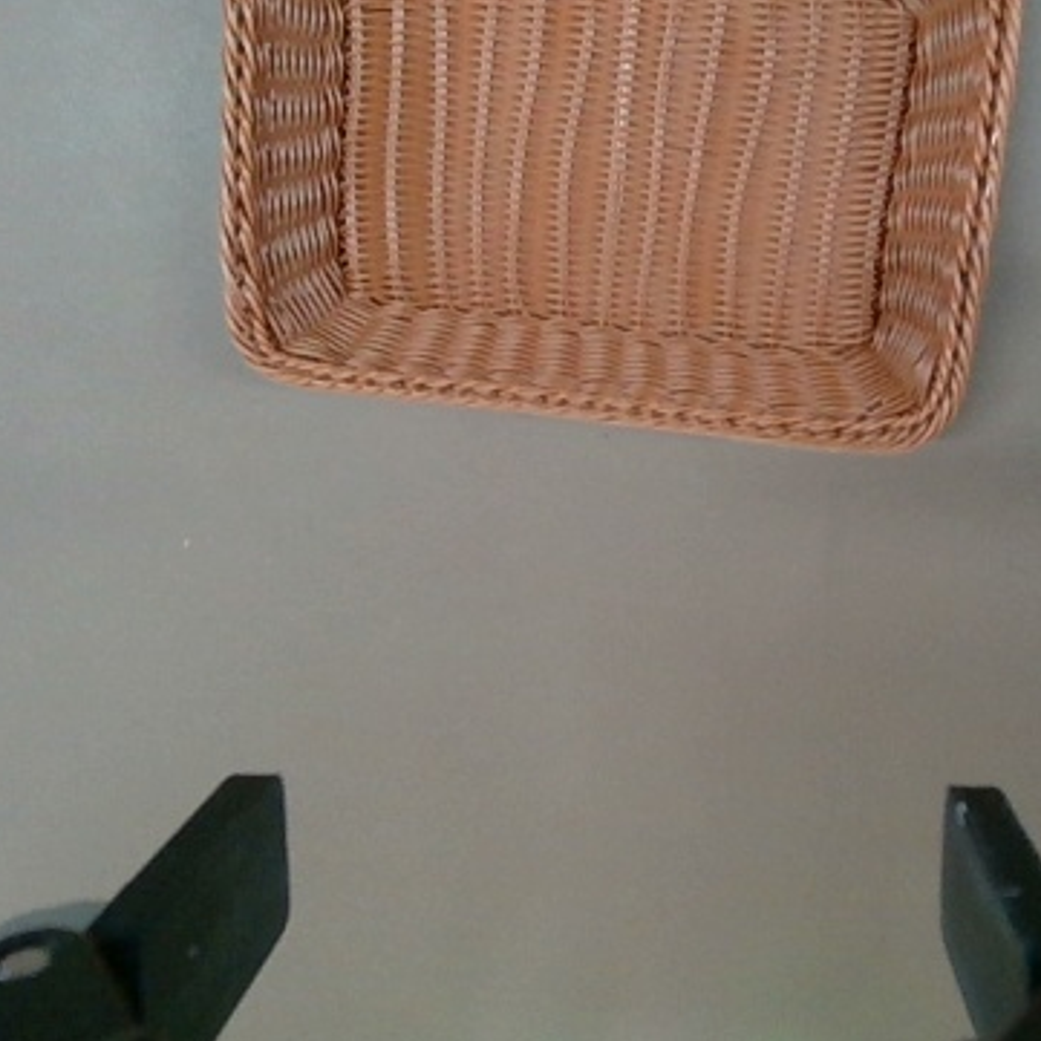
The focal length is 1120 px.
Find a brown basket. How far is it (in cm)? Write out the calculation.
Pixel: (609, 136)
Edge pixels: (225, 90), (996, 181)
Span in the image = √((996 − 225)² + (181 − 90)²) = 776 px
Real span ≈ 34.3 cm
Distance = focal length × real span ÷ span in the image = 1120 × 34.3 ÷ 776 = 49.5 cm
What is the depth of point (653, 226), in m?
0.558
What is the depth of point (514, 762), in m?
0.627
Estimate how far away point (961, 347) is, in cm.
51.2
